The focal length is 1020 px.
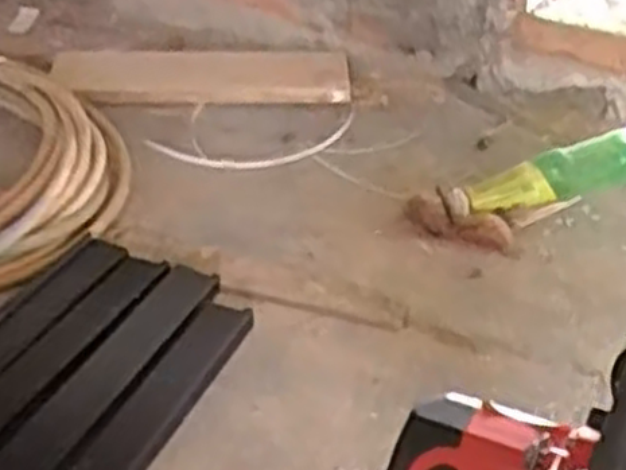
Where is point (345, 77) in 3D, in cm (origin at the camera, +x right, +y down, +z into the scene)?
(4.1, -18.9, 124.5)

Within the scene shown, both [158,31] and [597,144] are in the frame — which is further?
[158,31]

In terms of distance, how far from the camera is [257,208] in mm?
1050

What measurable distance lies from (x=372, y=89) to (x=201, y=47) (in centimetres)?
21.9

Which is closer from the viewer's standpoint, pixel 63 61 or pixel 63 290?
pixel 63 290

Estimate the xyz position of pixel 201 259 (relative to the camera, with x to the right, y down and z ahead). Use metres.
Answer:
(-0.105, 0.024, 0.992)

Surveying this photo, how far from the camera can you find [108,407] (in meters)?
0.82

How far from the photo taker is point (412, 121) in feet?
3.95

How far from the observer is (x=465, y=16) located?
123.1 cm

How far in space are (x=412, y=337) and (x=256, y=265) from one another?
167mm

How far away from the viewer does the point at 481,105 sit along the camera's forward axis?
124.9 centimetres

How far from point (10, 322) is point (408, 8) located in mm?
604

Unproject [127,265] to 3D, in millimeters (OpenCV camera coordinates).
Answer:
(-171, 30, 967)

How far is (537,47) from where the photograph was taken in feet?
4.04

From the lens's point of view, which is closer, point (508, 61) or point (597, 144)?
point (597, 144)

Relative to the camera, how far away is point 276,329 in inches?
36.31

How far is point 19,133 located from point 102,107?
0.333 ft

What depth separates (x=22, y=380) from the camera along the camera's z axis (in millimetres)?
841

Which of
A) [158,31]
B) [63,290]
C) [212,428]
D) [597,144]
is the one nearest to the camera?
[212,428]

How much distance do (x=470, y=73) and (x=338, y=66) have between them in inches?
6.52

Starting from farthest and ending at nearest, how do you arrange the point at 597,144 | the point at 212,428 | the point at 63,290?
the point at 597,144 > the point at 63,290 > the point at 212,428

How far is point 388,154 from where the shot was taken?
1151 millimetres

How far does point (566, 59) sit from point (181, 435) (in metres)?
0.68
